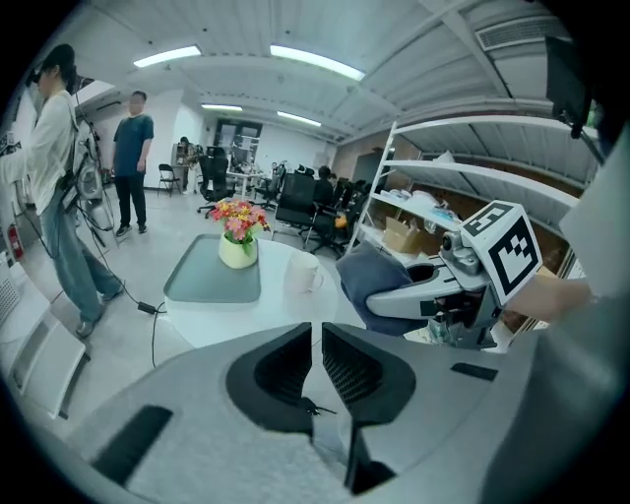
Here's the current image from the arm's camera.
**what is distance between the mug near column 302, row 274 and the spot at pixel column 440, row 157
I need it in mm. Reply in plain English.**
The direct distance between the mug near column 302, row 274 and the spot at pixel column 440, row 157 works out to 1630 mm.

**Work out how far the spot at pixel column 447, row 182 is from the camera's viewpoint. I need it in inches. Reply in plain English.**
The spot at pixel column 447, row 182 sits 44.3 in from the camera.

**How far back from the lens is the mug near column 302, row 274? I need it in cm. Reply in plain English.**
The estimated depth of the mug near column 302, row 274 from the camera is 36.8 cm.

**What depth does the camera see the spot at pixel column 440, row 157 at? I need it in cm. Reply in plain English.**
In camera coordinates, the spot at pixel column 440, row 157 has a depth of 99.6 cm.

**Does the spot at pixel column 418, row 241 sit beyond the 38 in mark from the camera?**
yes

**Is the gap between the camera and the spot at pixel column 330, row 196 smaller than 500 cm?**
yes

